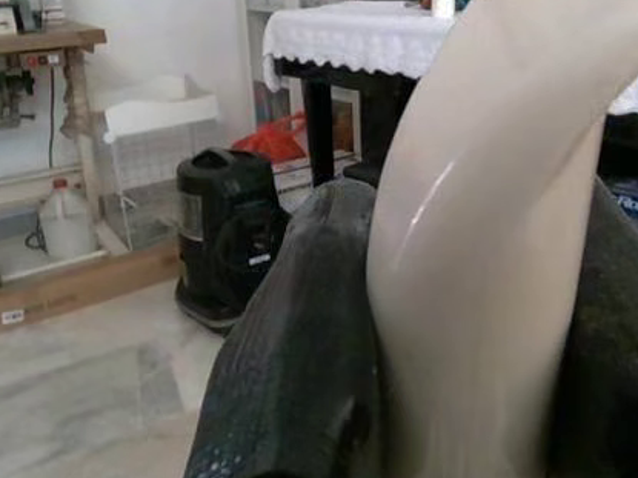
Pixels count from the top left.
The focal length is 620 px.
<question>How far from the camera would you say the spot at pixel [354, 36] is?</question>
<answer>50.7 inches</answer>
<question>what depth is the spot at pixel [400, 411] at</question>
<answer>2.7 inches</answer>
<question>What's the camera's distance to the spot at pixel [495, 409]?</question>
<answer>2.6 inches</answer>
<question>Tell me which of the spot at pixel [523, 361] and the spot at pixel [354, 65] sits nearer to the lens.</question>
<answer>the spot at pixel [523, 361]</answer>
